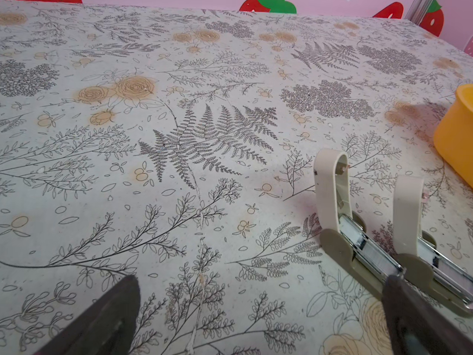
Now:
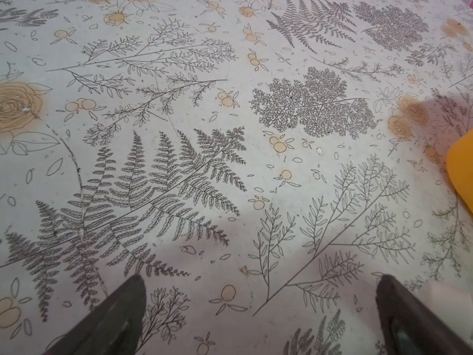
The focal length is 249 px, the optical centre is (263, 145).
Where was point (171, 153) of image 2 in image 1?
[229, 116]
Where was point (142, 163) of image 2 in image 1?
[211, 119]
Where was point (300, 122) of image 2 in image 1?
[315, 108]
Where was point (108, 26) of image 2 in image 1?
[189, 53]
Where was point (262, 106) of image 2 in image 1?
[288, 98]
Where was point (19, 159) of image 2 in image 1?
[143, 110]
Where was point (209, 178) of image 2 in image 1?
[253, 131]
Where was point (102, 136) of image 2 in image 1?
[187, 104]
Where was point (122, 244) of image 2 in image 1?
[201, 155]
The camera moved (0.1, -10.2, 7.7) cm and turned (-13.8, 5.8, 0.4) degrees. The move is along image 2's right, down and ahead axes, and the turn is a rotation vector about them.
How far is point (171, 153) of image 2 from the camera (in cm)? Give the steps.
Same point in image 1: (229, 116)
Lens distortion: small
Without the rotation = (229, 116) rotated by (13.8, -5.8, -0.4) degrees = (199, 51)
Disparity in y = 51 - 153 = -102 px
Pixels from centre = 51 - 145 = -94 px
Depth = (focal length · move down - pixels from centre · move ahead) / disparity = (249 · (-10.2) - (-94) · 7.7) / (-102) = (-2539.8 - (-723.8)) / (-102) = -1816 / (-102) = 17.8 cm
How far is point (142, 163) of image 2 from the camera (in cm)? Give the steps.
Same point in image 1: (211, 119)
Lens distortion: small
Without the rotation = (211, 119) rotated by (13.8, -5.8, -0.4) degrees = (180, 54)
Disparity in y = 54 - 163 = -109 px
Pixels from centre = 54 - 145 = -91 px
Depth = (focal length · move down - pixels from centre · move ahead) / disparity = (249 · (-10.2) - (-91) · 7.7) / (-109) = (-2539.8 - (-700.7)) / (-109) = -1839.1 / (-109) = 16.9 cm
